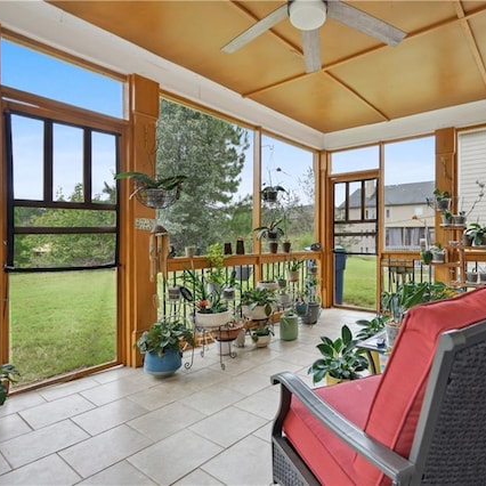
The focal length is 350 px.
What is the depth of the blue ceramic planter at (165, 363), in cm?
306.6
